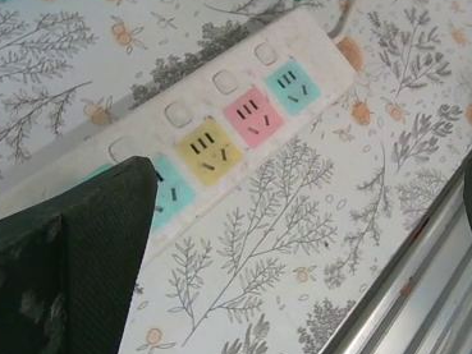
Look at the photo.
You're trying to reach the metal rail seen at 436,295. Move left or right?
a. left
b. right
b
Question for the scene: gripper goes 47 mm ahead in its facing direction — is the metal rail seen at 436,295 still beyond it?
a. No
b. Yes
b
